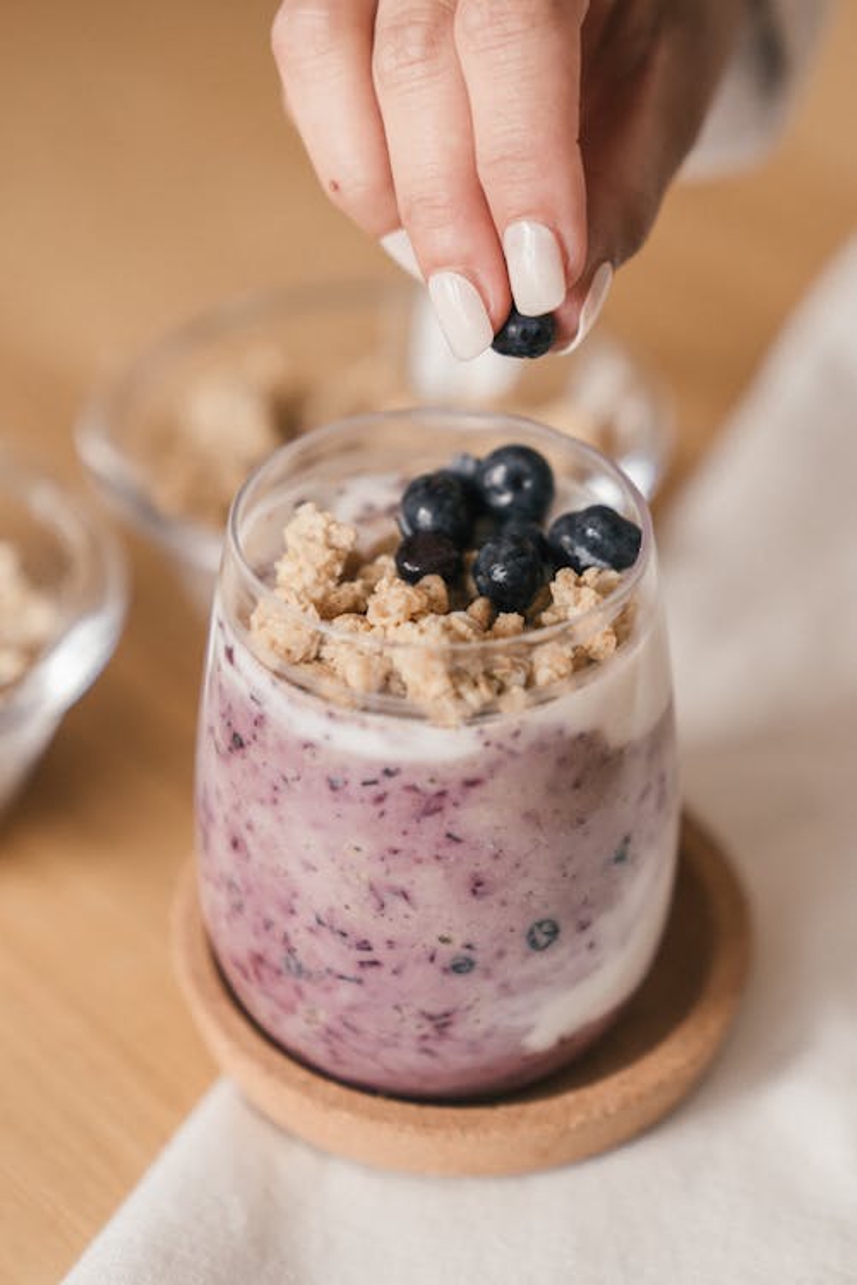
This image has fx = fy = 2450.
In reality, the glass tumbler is 2.9 inches wide.
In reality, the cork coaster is 3.2 inches wide.
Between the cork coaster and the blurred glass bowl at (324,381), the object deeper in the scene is the blurred glass bowl.
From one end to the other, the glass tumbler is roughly 4.0 inches.
